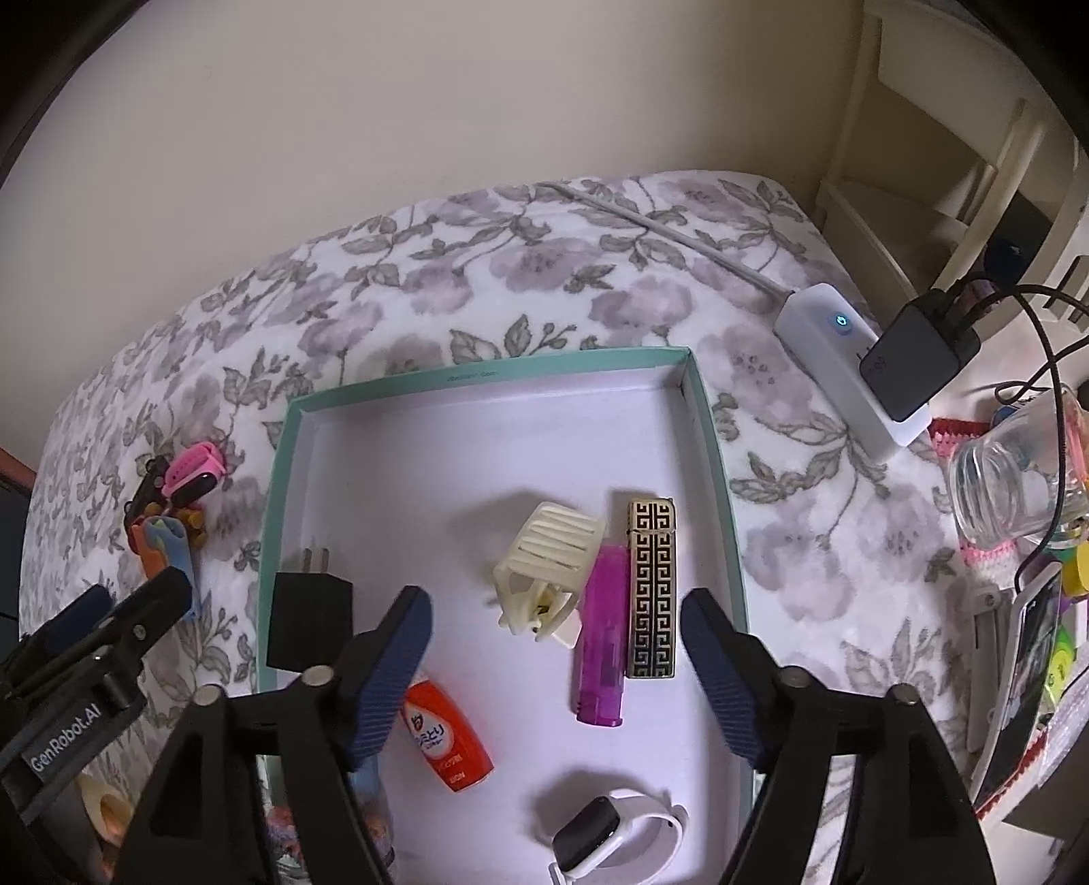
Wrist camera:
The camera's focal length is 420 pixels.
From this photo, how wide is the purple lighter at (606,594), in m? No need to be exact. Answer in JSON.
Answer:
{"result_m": 0.02}
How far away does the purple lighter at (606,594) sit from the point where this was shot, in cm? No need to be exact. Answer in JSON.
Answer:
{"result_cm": 18}
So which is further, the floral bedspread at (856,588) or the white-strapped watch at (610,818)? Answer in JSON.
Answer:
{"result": "floral bedspread"}
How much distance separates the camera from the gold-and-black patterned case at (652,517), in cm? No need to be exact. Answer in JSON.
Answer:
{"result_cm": 18}
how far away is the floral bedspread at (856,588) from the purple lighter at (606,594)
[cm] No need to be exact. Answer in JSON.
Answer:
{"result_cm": 14}
